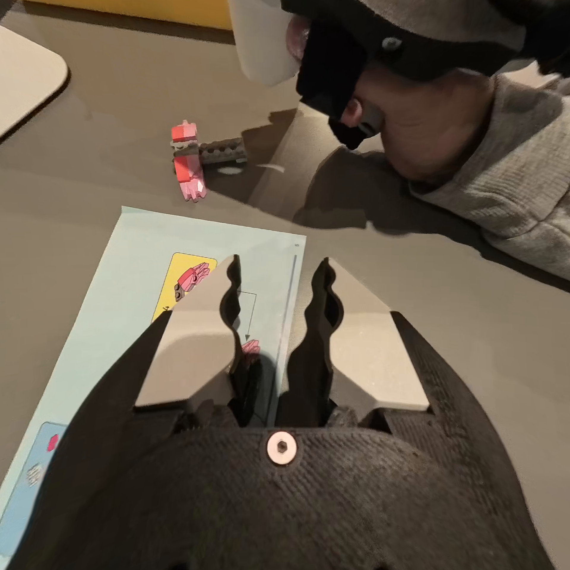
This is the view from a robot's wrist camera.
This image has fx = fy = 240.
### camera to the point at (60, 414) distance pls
I'd estimate 12.8 centimetres.

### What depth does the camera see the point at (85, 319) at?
Close to 14.2 centimetres.

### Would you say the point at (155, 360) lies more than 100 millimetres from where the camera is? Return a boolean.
False

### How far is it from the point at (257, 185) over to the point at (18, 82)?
They're about 21.1 centimetres apart.

